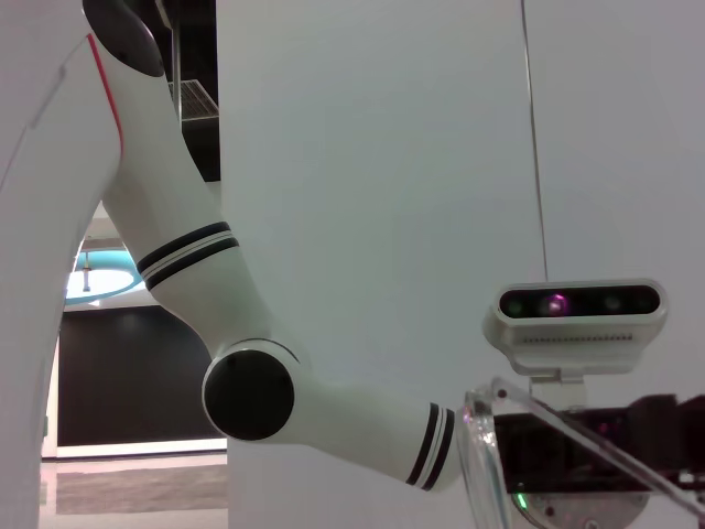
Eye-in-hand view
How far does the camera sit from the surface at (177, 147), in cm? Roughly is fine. 44 centimeters
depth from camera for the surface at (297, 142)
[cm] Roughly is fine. 78 centimeters
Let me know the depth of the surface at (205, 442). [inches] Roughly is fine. 135 inches
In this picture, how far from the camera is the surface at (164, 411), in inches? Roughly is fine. 146 inches
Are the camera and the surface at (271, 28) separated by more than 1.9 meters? nope
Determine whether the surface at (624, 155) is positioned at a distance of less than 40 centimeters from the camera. nope
